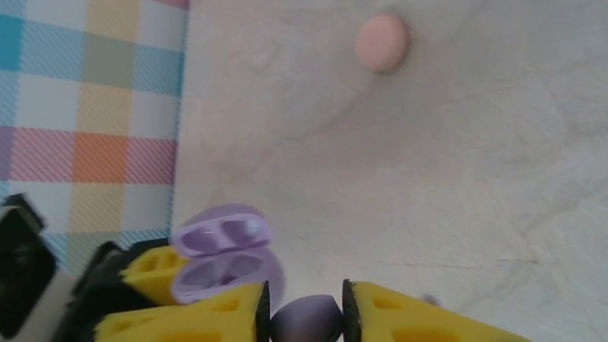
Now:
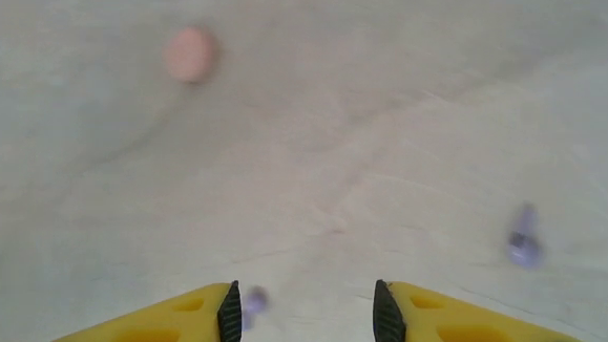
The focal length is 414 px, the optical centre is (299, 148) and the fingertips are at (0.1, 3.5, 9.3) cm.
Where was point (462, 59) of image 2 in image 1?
out of view
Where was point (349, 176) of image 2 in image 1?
[559, 201]
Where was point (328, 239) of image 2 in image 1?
[521, 268]
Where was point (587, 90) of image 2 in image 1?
out of view
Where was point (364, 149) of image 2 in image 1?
[587, 172]
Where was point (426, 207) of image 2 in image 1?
out of view
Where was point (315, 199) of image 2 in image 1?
[510, 219]
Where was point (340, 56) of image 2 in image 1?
[566, 52]
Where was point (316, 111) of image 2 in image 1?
[525, 117]
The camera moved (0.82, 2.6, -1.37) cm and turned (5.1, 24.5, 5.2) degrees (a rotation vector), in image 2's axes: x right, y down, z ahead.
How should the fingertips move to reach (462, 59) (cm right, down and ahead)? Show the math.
Match in image 1: out of view, so can't triangulate
Depth by eye ≈ 26.3 cm
Right of the camera = (x - centre x) * depth / focal length = (462 - 299) * 26.3 / 414 = 10.4 cm
Down from the camera = (y - centre y) * depth / focal length = (59 - 148) * 26.3 / 414 = -5.7 cm
From the fingertips = (right, down, depth) - fingertips = (10.4, -5.7, 26.3) - (0.1, 3.5, 9.3) = (10.3, -9.2, 17.0) cm
Is that point where the fingertips would close? no
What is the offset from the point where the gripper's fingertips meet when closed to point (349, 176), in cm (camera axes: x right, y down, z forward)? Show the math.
Match in image 1: (559, 201)
Lens distortion: small
With the camera's turn undone = (559, 201) rotated by (-5.1, -24.5, -5.2) degrees = (361, 215)
Parallax in y = 215 - 176 = 39 px
Pixels from centre = 215 - 148 = 67 px
Depth = (focal length * move down - pixels from centre * move ahead) / parallax = (414 * 2.6 - 67 * (-1.37)) / 39 = (1076.4 - (-91.79)) / 39 = 1168.19 / 39 = 30.0 cm
Right of the camera = (x - centre x) * depth / focal length = (349 - 299) * 30.0 / 414 = 3.6 cm
Down from the camera = (y - centre y) * depth / focal length = (176 - 148) * 30.0 / 414 = 2.0 cm
From the fingertips = (right, down, depth) - fingertips = (3.6, 2.0, 30.0) - (0.1, 3.5, 9.3) = (3.5, -1.5, 20.7) cm
Is that point where the fingertips would close? no
